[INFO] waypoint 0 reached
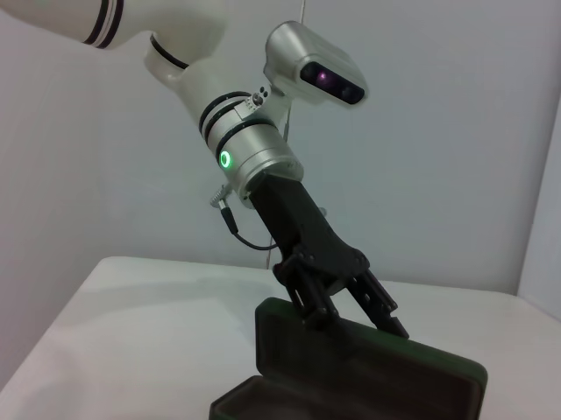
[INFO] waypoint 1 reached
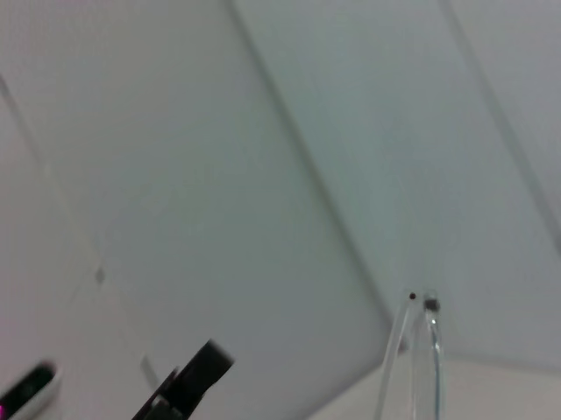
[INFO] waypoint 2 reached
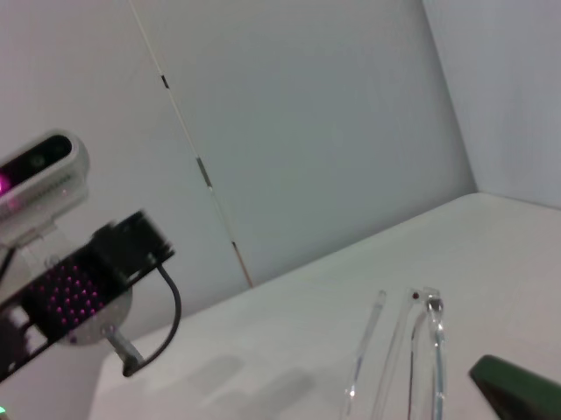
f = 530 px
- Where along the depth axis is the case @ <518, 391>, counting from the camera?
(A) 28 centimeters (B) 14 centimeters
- A
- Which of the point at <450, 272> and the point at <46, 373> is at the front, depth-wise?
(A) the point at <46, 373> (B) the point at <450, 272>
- B
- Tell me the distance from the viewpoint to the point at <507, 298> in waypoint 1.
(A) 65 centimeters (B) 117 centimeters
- A
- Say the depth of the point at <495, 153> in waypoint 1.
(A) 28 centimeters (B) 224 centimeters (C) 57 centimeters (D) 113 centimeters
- C
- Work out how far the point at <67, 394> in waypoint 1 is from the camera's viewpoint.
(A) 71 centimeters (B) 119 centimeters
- A
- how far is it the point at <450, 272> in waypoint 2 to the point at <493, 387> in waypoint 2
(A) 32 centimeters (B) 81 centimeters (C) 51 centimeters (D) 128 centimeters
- A
